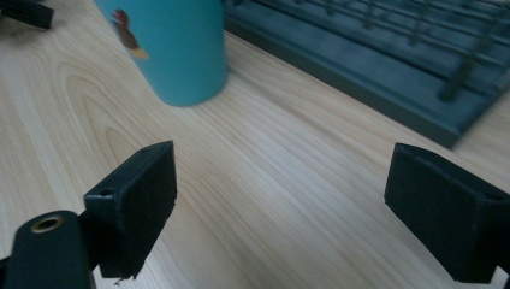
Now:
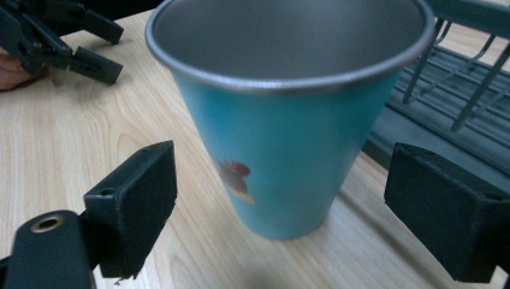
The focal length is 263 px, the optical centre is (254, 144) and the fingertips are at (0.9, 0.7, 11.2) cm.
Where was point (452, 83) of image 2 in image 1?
out of view
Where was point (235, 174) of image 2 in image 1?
[121, 25]
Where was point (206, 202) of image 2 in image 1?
[134, 95]
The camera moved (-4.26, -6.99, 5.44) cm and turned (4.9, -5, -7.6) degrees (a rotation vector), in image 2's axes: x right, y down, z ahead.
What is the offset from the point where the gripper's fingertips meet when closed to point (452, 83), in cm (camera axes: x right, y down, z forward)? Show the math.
In image 1: out of view, so can't triangulate
Depth: about 18.1 cm
Right of the camera: about 13.8 cm
Down from the camera: about -4.2 cm
From the fingertips = (right, down, depth) - fingertips = (13.8, -4.2, 18.1) - (0.9, 0.7, 11.2) = (12.9, -4.9, 6.9) cm
Would closing now pinch that exact spot? no
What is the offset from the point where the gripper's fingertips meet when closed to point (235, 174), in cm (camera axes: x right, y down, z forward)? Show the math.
In image 1: (121, 25)
Lens distortion: small
Without the rotation = (121, 25) rotated by (-4.9, 5, 7.6) degrees = (167, 41)
Parallax in y = 41 - 174 = -133 px
Pixels from centre = 41 - 144 = -103 px
Depth = (focal length * move down - pixels from centre * move ahead) / parallax = (263 * (-6.99) - (-103) * 5.44) / (-133) = (-1838.37 - (-560.32)) / (-133) = -1278.05 / (-133) = 9.6 cm
Right of the camera = (x - centre x) * depth / focal length = (235 - 254) * 9.6 / 263 = -0.7 cm
Down from the camera = (y - centre y) * depth / focal length = (174 - 144) * 9.6 / 263 = 1.1 cm
From the fingertips = (right, down, depth) - fingertips = (-0.7, 1.1, 9.6) - (0.9, 0.7, 11.2) = (-1.6, 0.4, -1.6) cm
Would closing now pinch that exact spot? yes
